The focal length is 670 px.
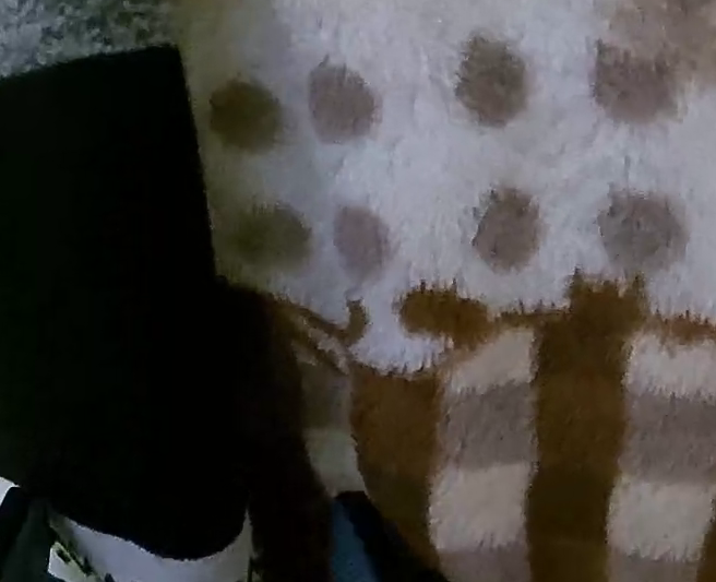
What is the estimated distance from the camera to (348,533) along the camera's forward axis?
0.096 m

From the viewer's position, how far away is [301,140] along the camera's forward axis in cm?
7.8

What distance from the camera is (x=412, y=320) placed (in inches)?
3.25

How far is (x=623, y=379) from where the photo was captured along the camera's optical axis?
0.075 metres

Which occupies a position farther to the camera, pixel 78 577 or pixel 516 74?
pixel 78 577

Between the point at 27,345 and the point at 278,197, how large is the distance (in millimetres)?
39

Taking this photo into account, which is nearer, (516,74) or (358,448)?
(516,74)

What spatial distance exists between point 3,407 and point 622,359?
0.085m

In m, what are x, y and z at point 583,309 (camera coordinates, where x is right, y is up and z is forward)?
(0.026, -0.002, 0.074)

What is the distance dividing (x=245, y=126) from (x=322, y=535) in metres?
0.065

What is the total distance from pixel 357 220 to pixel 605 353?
0.108ft

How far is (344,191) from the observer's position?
79 mm

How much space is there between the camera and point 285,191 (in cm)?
8.2

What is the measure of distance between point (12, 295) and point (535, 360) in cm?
6.6

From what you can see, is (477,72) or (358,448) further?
(358,448)

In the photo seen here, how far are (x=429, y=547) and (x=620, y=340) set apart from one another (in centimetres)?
4.5

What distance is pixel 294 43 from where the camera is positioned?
72 millimetres

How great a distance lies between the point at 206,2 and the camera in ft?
0.242

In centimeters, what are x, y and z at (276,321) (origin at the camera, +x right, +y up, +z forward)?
(-1.1, -0.4, 9.1)

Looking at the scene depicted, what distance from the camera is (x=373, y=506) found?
98 mm

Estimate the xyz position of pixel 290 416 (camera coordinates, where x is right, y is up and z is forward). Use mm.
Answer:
(-10, -18, 97)
